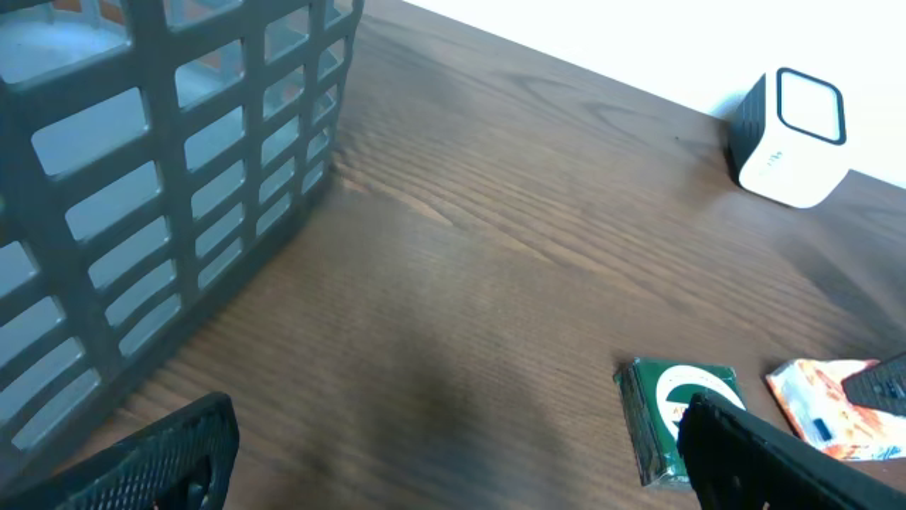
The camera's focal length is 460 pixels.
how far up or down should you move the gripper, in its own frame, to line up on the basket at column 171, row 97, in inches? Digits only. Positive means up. 2.2
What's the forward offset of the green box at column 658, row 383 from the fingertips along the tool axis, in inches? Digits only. 4.8
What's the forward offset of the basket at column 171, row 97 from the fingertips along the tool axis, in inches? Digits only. 2.1
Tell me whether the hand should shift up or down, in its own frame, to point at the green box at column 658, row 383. down
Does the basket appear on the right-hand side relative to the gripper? nope
